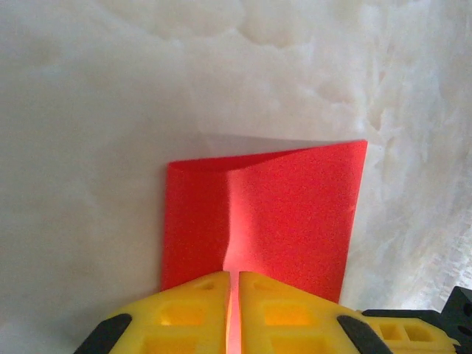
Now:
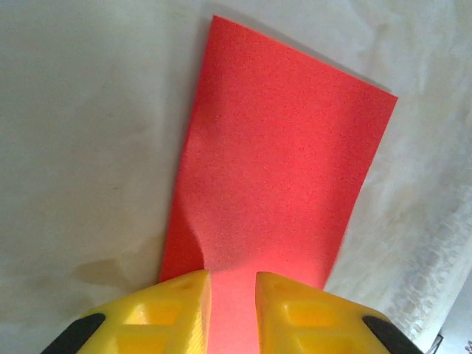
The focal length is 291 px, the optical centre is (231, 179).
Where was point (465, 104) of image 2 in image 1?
[464, 148]
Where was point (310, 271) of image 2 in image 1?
hidden
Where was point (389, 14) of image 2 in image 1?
[394, 130]
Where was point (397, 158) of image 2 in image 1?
[412, 213]
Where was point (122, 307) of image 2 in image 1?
on the gripper
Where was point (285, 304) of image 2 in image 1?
on the gripper
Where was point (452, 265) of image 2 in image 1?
out of view
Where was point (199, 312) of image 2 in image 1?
on the gripper
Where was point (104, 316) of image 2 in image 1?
on the gripper
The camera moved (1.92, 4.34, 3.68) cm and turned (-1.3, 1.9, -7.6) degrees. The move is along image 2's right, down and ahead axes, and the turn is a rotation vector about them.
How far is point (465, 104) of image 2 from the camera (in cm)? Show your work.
Same point in image 1: (464, 148)
Lens distortion: small
Without the rotation = (464, 148) rotated by (1.3, -1.9, 7.6) degrees = (451, 172)
Shift in y = 172 − 104 = 68 px
Pixels from centre = 172 − 179 = -7 px
Depth = (focal length × move down − pixels from centre × move ahead) ÷ shift = (291 × 4.34 − (-7) × 3.68) ÷ 68 = (1262.94 − (-25.76)) ÷ 68 = 1288.7 ÷ 68 = 19.0 cm
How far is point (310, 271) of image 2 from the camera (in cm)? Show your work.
Same point in image 1: hidden, so can't triangulate
Estimated depth ≈ 13.4 cm
